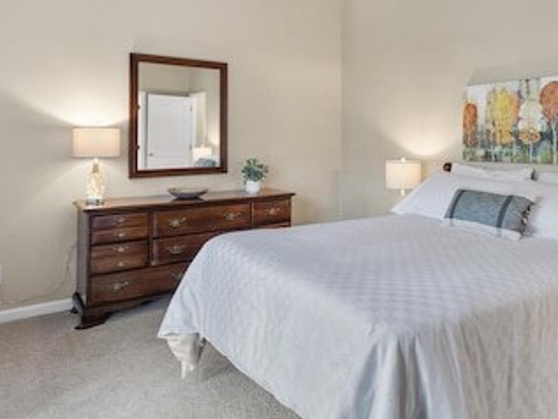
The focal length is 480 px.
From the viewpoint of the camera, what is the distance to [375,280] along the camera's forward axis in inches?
71.8

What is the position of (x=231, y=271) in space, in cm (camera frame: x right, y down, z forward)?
(-19, 27, 229)

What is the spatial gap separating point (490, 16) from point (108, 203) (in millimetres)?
3077

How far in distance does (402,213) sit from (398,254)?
1.13m

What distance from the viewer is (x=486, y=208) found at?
259 centimetres

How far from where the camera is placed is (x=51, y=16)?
11.9 feet

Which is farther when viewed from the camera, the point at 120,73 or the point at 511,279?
the point at 120,73

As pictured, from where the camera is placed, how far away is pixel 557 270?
186cm

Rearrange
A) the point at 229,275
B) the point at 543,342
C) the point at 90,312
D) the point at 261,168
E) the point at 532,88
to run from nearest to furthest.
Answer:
the point at 543,342 < the point at 229,275 < the point at 532,88 < the point at 90,312 < the point at 261,168

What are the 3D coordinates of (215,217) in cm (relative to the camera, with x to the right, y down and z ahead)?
(-45, 4, 385)

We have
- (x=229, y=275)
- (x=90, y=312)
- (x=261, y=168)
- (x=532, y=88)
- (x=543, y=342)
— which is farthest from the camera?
(x=261, y=168)

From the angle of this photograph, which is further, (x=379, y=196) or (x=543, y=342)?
(x=379, y=196)

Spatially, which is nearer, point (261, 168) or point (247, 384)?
point (247, 384)

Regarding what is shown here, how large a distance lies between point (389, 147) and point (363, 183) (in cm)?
51

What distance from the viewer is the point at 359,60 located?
451cm

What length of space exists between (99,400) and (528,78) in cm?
309

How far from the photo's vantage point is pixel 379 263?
2.07 m

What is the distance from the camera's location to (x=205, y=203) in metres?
3.78

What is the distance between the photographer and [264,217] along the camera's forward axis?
159 inches

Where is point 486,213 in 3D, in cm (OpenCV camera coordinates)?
(118, 3, 257)

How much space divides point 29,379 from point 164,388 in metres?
0.75

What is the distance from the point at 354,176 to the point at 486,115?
168cm

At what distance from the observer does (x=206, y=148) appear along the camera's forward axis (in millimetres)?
4252
